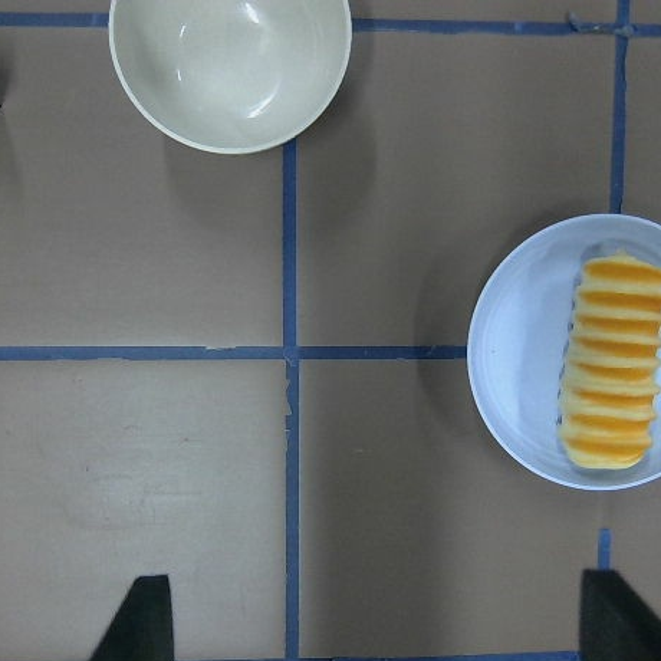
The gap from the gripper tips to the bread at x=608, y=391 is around 35.6 cm.
